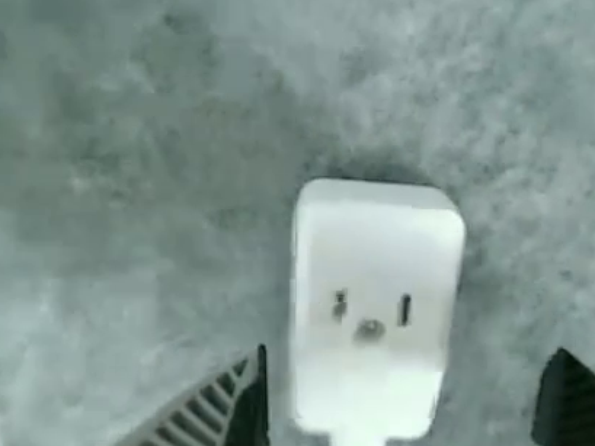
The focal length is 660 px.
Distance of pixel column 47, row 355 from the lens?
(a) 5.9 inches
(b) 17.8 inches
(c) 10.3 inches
a
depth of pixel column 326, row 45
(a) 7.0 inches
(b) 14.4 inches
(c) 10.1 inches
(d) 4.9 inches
d
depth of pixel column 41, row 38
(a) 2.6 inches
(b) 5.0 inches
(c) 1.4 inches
b
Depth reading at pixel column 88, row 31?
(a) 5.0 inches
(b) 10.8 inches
a
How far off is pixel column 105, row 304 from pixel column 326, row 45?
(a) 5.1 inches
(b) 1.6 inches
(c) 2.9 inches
c
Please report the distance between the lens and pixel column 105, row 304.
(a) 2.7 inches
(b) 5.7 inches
b
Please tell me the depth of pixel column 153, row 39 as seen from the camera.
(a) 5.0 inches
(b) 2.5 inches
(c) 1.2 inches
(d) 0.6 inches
a
